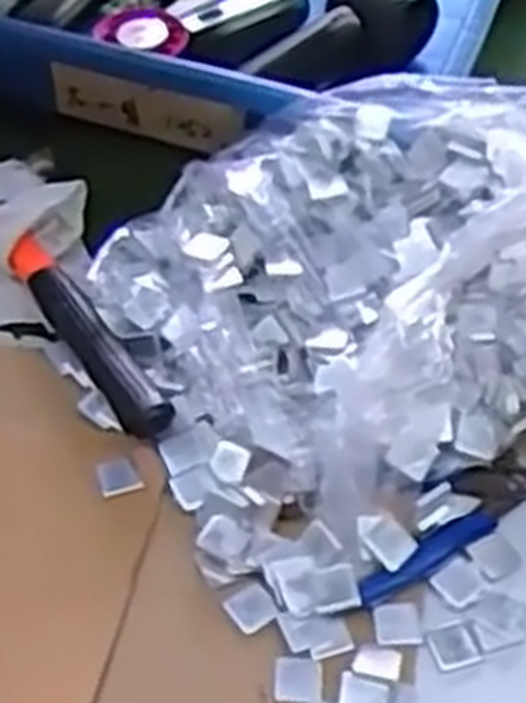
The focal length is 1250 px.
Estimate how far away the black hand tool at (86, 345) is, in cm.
65.1
